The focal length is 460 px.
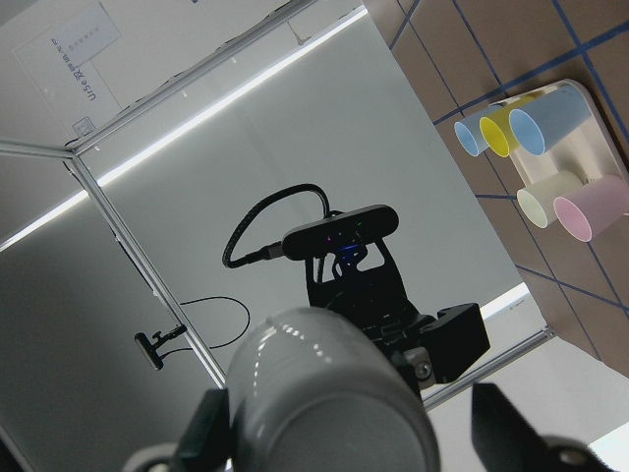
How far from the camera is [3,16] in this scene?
2.41 m

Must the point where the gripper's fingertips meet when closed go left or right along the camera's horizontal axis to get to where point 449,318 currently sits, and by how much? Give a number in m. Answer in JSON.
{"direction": "right", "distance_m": 0.062}

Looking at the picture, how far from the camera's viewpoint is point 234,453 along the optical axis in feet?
0.45

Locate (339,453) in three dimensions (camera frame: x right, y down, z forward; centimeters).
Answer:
(0.7, 6.6, 13.8)

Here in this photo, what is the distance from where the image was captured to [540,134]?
633mm

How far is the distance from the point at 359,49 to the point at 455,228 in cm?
110.6

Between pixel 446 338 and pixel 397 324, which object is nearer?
pixel 446 338

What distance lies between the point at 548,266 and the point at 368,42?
1.76 m

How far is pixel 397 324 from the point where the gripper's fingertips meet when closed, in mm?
112

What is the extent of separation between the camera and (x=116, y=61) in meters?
2.45

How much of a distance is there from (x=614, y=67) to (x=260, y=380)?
1.965ft

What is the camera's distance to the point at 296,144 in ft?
8.18

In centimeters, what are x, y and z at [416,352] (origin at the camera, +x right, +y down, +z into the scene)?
(5.0, 5.8, 22.8)

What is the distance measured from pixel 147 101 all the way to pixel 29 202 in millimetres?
1581

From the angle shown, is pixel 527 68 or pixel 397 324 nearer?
pixel 397 324

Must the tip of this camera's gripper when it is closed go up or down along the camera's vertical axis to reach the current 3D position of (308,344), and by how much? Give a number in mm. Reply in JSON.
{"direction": "up", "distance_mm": 21}

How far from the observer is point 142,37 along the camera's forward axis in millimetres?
2439

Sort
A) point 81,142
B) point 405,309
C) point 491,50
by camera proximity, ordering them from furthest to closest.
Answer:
1. point 81,142
2. point 491,50
3. point 405,309

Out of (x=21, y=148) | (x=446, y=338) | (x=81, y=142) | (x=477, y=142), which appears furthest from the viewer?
(x=81, y=142)

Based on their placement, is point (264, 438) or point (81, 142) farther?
point (81, 142)

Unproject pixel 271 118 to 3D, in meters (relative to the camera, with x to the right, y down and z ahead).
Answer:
(-0.243, -0.637, 2.476)

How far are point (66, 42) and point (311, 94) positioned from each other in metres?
1.34

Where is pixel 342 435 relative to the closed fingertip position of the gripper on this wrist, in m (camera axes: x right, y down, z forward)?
(-0.004, 0.002, -0.023)

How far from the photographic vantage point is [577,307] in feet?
3.52

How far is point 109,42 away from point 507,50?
91.82 inches

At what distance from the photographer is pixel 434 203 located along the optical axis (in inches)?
99.86

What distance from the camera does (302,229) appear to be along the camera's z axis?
0.33 metres
